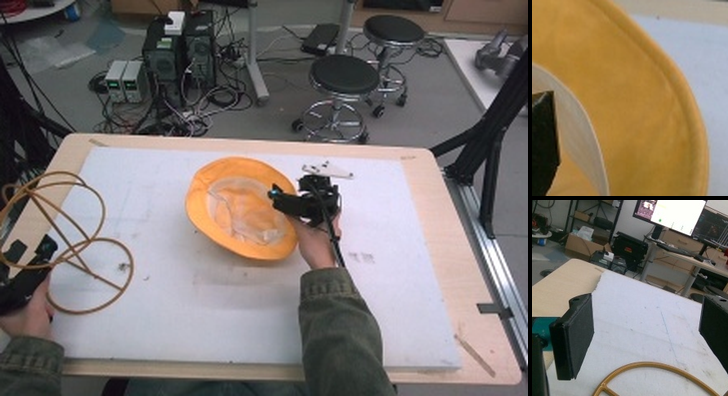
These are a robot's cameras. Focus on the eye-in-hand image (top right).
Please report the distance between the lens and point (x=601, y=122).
13.7 cm
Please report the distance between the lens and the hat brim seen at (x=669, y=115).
11.2 cm
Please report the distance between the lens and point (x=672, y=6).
36.7 cm
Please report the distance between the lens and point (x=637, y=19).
33.1 cm
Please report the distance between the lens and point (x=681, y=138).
10.3 cm
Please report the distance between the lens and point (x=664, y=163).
10.7 cm
